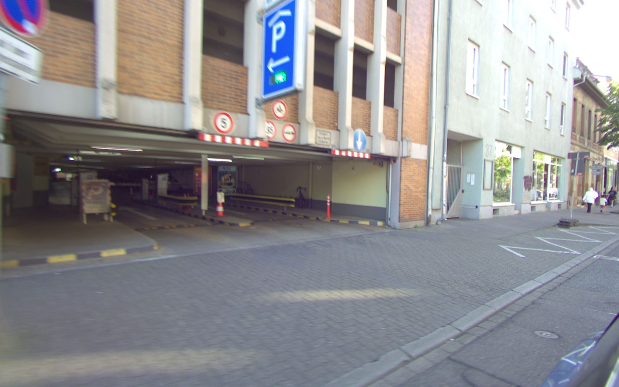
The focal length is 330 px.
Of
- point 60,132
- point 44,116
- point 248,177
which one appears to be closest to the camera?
point 44,116

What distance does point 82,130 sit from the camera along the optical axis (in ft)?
22.2

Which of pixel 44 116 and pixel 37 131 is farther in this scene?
pixel 37 131

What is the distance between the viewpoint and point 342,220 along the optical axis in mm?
10680

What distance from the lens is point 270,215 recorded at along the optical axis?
1158 centimetres

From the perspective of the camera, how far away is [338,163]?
504 inches

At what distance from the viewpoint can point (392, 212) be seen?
10371 millimetres

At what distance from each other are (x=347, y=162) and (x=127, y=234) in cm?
792

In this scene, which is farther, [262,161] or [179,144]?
[262,161]

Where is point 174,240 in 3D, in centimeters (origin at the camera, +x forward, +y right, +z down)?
(672, -273, 92)

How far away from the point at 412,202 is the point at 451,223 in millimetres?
2015

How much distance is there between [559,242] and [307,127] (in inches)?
301

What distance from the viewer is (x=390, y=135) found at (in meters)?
9.88

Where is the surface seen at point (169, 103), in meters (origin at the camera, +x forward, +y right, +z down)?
(5.67, -2.39, -1.48)

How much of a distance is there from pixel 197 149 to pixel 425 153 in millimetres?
7626

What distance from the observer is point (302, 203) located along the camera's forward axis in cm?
1450

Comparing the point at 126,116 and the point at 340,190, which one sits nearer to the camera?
the point at 126,116

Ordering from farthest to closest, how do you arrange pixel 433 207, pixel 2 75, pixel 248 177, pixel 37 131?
pixel 248 177, pixel 433 207, pixel 37 131, pixel 2 75

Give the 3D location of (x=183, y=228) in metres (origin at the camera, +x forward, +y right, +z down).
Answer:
(8.27, -3.14, 0.84)

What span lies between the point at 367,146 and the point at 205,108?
4.60 metres

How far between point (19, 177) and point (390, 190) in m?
13.4

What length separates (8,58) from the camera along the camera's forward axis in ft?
8.96

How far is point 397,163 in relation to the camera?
10.2 m
